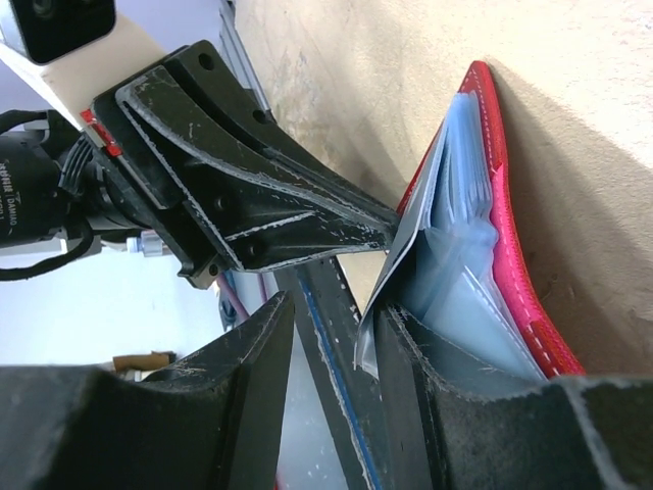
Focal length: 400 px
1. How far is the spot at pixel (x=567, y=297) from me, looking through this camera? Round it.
12 cm.
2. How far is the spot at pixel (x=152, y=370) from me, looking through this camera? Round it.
233 cm.
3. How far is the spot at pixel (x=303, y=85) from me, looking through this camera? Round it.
30 cm.
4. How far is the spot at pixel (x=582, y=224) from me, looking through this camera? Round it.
11 cm.
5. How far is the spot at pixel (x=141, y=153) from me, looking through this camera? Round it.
16 cm.
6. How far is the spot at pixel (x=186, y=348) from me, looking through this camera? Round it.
250 cm.
